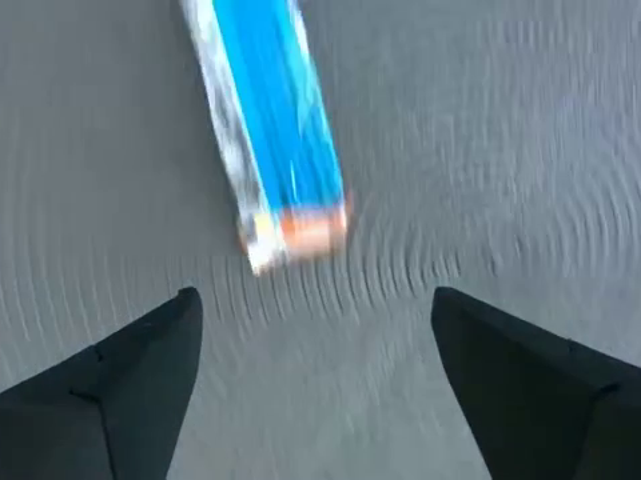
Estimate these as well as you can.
- distance the spot at pixel (305, 122) and the spot at pixel (470, 338)
In cm, please. Number only.
= 7.9
- How far away does the spot at pixel (178, 147) sit from the point where this was shot? In cm, please. Number only.
= 14.3
- More than 30 centimeters between the camera and the spot at pixel (305, 122)? Answer yes or no.
= no
- Would you say the spot at pixel (629, 207) lies more than 40 centimeters from where the camera is? Answer yes or no.
= no
- What distance separates the spot at pixel (350, 384) from the camera? In cm, please. Number only.
= 16.5
- the camera and the spot at pixel (199, 155) less than 30 centimeters apart? Answer yes or no.
= yes
- Can you tell if the spot at pixel (505, 92) is closer to the camera than the spot at pixel (470, 338)? Answer yes or no.
= no
